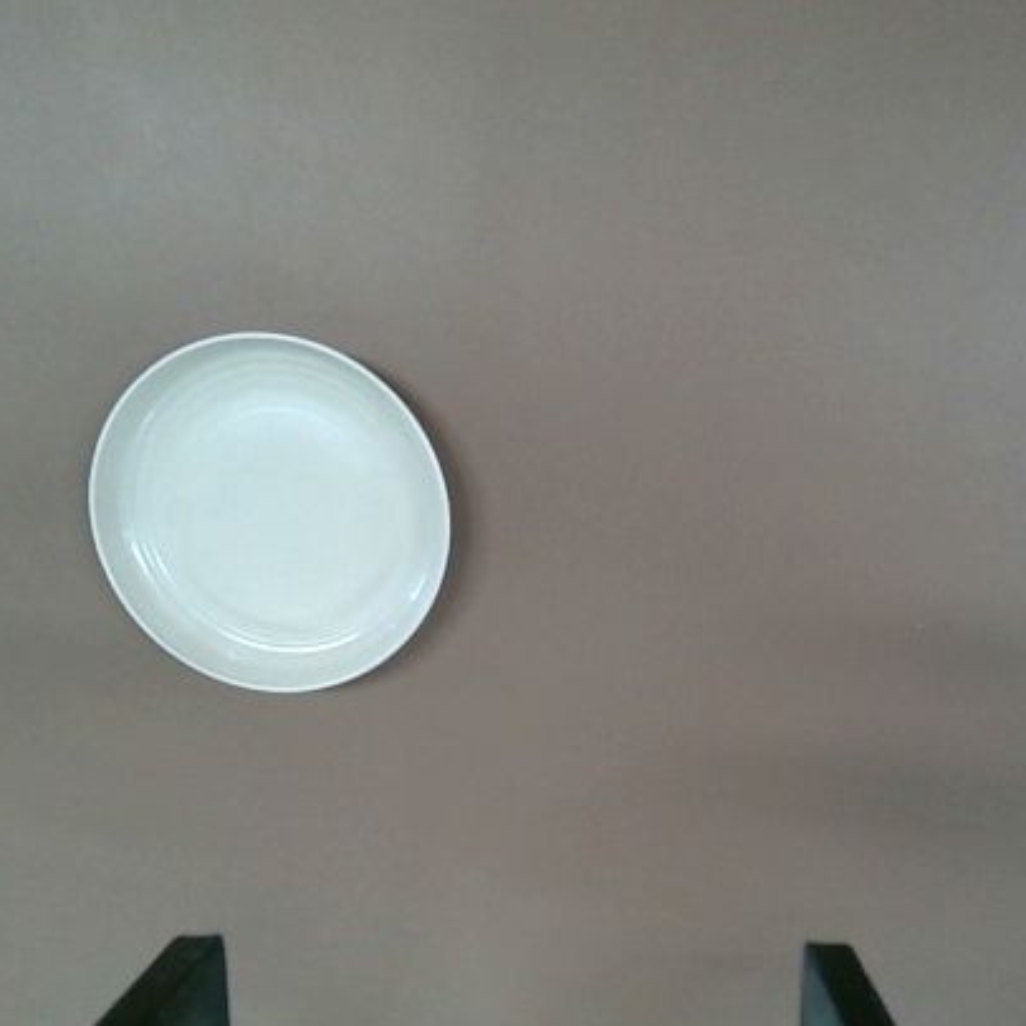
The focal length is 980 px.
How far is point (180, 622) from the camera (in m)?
0.564
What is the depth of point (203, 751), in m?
0.597
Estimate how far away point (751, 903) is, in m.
0.614
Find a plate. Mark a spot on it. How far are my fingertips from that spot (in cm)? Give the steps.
Where the fingertips would meet: at (523, 964), depth ≈ 16.4 cm
Plate: at (269, 514), depth ≈ 55.2 cm
Ahead = object depth - fingertip depth = 55.2 - 16.4 = 38.8 cm
Right of the fingertips ≈ -16.9 cm
Down from the fingertips ≈ -11.3 cm
Distance = √(ahead² + right² + down²) = √(38.8² + (-16.9)² + (-11.3)²) = 43.8 cm
